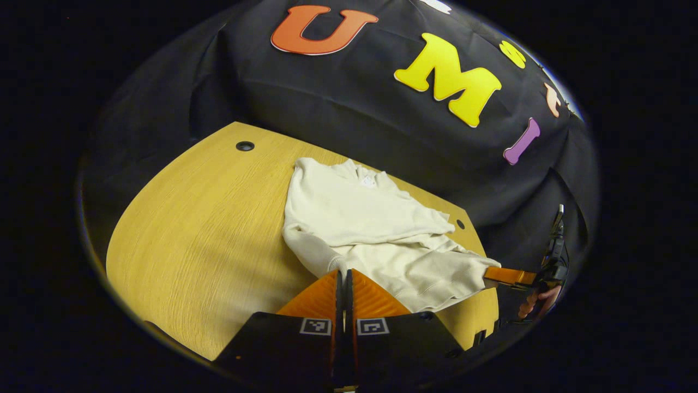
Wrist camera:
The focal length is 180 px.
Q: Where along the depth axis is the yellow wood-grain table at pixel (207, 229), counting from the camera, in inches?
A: It's 8.4 in away.
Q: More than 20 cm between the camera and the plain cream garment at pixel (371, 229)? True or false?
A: True.
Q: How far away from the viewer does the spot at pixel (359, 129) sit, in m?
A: It's roughly 0.504 m from the lens.
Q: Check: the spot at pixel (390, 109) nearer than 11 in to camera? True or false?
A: False.
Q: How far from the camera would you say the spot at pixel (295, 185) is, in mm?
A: Looks like 355 mm.
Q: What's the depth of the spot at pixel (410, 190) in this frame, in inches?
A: It's roughly 23.0 in from the lens.
